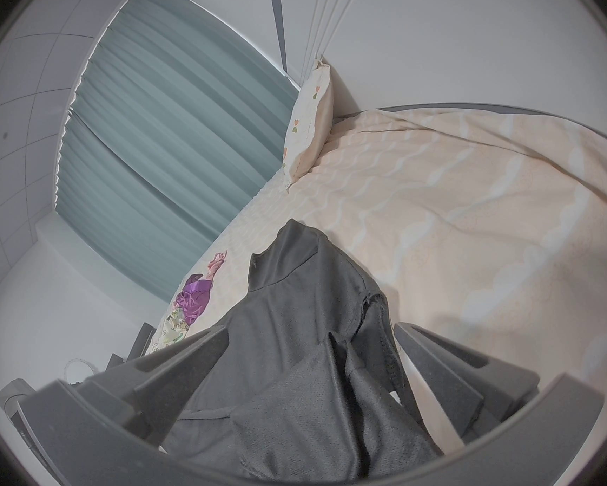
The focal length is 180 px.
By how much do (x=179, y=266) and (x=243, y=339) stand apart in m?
2.239

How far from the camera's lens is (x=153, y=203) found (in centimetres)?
151.5

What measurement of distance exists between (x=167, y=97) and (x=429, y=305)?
1.984 m

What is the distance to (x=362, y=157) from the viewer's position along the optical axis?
1.137 ft

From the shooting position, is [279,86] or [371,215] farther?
[279,86]

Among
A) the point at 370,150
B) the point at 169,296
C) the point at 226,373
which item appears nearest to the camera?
the point at 226,373

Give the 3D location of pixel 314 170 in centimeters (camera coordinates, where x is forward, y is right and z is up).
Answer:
(53.1, 3.4, 22.1)

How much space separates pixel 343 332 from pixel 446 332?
82 mm

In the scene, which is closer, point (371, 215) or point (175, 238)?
point (371, 215)

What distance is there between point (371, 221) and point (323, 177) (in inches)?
10.75

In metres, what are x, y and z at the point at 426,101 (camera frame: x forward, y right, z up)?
(0.227, 0.215, 0.247)

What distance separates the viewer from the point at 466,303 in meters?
0.084

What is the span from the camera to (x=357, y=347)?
12.9 cm

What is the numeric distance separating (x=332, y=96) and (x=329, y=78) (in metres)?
0.068

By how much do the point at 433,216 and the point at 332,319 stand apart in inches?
4.95

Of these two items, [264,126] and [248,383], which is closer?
[248,383]

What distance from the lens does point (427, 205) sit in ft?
0.504

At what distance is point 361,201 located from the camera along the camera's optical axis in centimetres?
24.6

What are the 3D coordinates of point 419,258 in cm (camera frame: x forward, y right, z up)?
(12.6, 8.9, -1.3)

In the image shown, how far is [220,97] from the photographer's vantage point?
111.6 cm

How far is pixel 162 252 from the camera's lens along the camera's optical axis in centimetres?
184.4

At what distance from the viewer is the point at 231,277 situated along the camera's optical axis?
49.9 centimetres

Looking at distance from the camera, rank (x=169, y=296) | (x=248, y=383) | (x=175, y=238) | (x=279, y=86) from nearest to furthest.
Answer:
(x=248, y=383) < (x=279, y=86) < (x=175, y=238) < (x=169, y=296)
